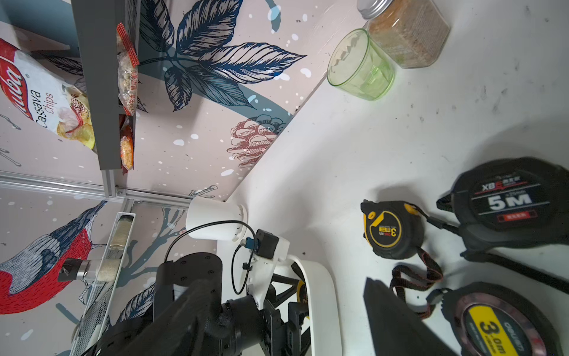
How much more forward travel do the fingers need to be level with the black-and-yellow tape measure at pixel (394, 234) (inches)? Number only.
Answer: 4.4
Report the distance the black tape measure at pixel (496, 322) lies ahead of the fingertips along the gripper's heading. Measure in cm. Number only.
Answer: 2.5
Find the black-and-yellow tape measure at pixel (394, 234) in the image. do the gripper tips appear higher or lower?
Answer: lower
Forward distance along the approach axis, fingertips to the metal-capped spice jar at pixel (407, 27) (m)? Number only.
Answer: 0.199
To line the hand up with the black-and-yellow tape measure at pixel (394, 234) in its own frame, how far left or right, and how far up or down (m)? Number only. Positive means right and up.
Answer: (0.120, -0.066)
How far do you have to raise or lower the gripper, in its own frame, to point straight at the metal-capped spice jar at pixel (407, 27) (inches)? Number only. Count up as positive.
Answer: 4.9
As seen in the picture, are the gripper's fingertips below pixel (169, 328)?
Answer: no
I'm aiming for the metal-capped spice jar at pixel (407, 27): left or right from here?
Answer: right
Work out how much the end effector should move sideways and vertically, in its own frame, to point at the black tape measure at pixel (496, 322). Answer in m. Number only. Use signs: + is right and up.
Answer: (0.155, -0.068)
